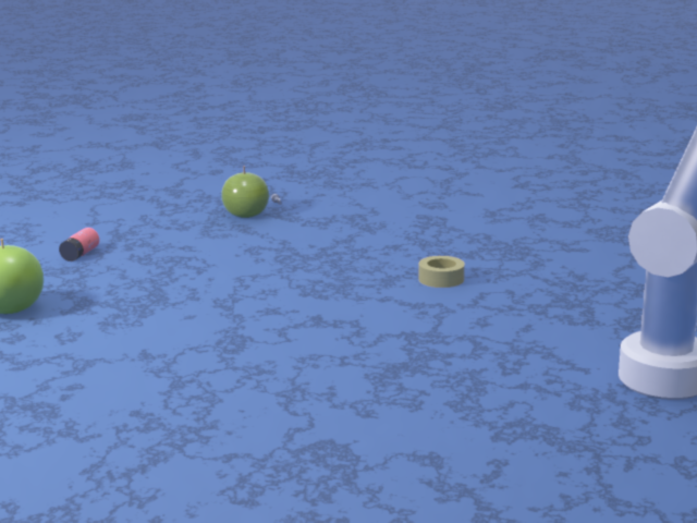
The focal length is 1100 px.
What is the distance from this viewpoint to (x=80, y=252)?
1277mm

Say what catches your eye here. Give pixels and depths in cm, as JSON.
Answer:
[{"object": "battery", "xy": [78, 244], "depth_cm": 127.8}]

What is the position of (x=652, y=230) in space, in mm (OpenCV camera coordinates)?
(248, -25, 904)

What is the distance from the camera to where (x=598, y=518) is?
2.534 feet

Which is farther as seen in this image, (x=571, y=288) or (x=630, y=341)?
(x=571, y=288)

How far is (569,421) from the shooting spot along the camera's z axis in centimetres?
90.6

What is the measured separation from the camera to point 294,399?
947 mm

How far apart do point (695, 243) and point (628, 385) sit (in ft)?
0.472

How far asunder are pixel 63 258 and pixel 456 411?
569 mm

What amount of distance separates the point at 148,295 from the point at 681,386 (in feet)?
1.822

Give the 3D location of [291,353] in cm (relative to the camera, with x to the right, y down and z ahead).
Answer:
(-5.4, 8.6, 103.6)

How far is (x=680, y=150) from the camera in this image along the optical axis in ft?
5.693

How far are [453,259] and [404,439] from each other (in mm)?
375

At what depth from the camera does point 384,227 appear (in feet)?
4.563

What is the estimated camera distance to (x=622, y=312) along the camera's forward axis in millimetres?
1122

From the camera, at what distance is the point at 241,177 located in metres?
1.412

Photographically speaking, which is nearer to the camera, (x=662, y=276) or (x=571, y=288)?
(x=662, y=276)
